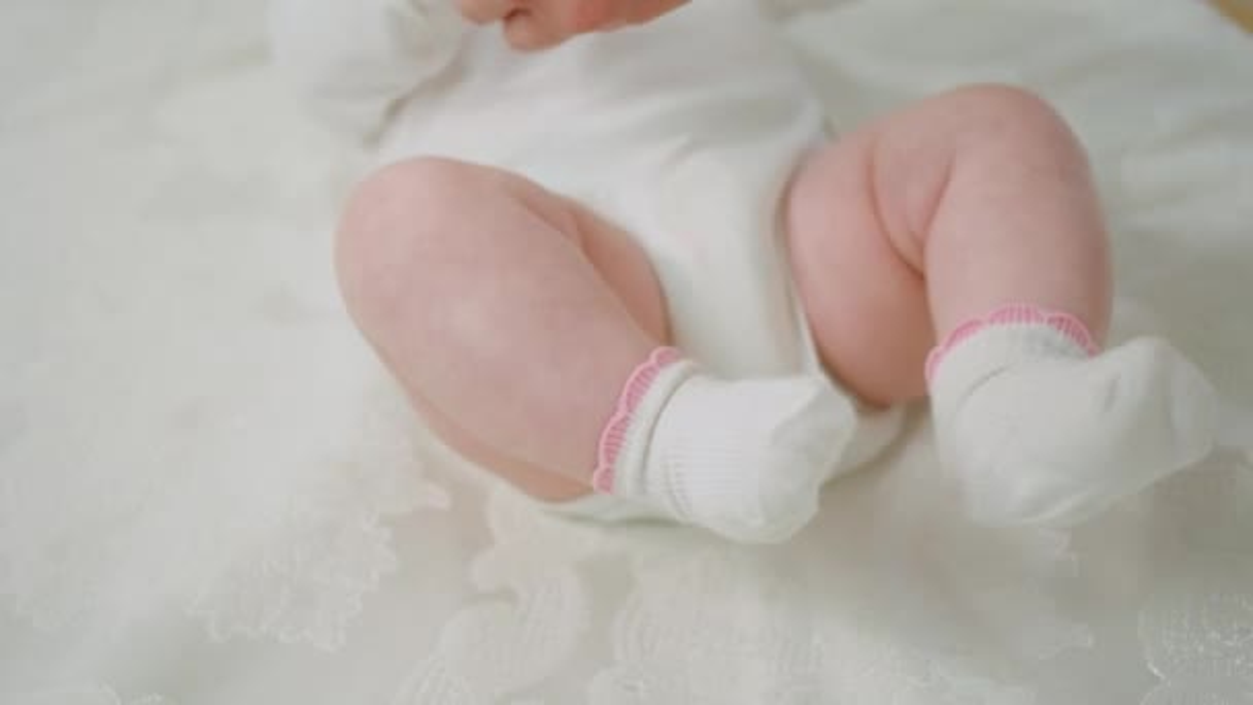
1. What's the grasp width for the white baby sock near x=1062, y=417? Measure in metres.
~0.055 metres.
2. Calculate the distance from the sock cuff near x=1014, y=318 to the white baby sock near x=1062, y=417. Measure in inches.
~1.7 inches.
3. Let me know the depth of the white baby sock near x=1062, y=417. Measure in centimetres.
~53.7 centimetres.
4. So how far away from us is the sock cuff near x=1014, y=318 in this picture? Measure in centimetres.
~57.3 centimetres.
